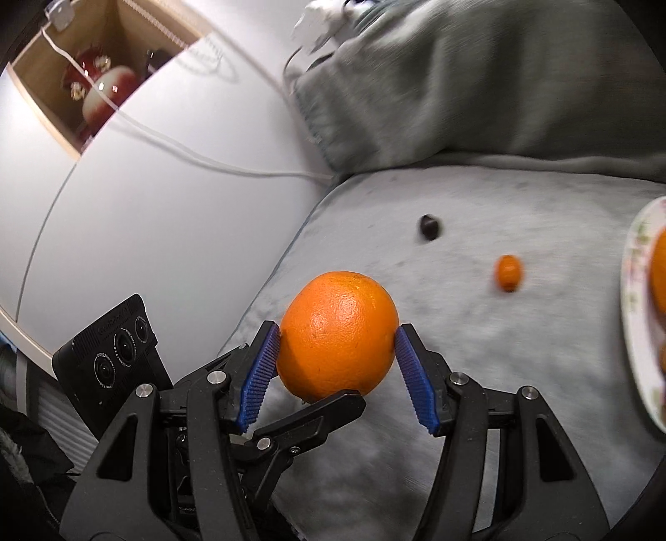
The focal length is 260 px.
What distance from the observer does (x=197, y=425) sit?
0.05m

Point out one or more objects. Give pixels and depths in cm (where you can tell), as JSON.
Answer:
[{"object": "white wall", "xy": [146, 207], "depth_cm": 29.4}, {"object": "small orange fruit", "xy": [508, 273], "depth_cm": 16.0}, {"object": "cable", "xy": [200, 159]}, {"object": "flowered plate", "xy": [635, 316]}]

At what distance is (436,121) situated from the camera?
23.7 cm

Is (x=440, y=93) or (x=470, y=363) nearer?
(x=470, y=363)

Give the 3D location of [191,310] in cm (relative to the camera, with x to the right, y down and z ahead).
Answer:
(-23.0, 7.6, 36.3)

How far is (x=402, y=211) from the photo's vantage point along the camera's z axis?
303mm

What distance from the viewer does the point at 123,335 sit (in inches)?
4.13

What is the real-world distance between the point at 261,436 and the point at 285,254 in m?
0.36

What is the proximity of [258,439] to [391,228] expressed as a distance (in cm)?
26.1

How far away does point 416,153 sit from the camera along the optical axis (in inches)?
11.88

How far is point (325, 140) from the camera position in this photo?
14.46 inches

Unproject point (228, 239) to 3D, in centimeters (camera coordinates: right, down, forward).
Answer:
(-16.9, -3.8, 38.4)

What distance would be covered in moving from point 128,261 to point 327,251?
30.3cm

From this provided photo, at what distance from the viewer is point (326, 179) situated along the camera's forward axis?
45.5cm

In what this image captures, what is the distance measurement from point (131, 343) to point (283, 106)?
423mm

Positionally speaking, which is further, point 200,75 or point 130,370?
point 200,75

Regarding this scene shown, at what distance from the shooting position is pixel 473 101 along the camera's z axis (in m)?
0.19

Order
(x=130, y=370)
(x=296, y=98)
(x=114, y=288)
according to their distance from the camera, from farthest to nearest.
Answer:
(x=296, y=98), (x=114, y=288), (x=130, y=370)
